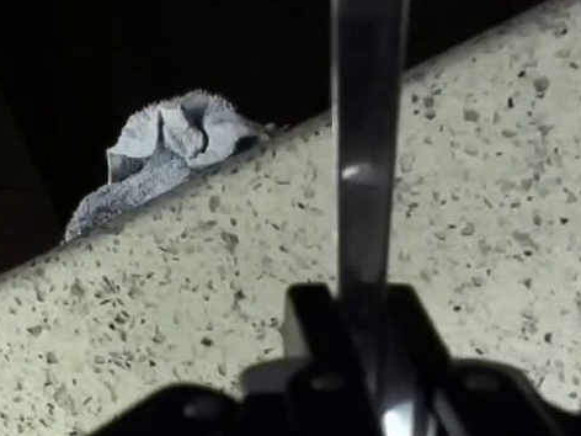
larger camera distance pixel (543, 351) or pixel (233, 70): pixel (233, 70)
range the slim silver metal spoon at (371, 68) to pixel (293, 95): 994 mm
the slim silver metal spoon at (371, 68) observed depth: 148 mm
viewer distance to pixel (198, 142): 376 mm
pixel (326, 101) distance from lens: 1130 mm
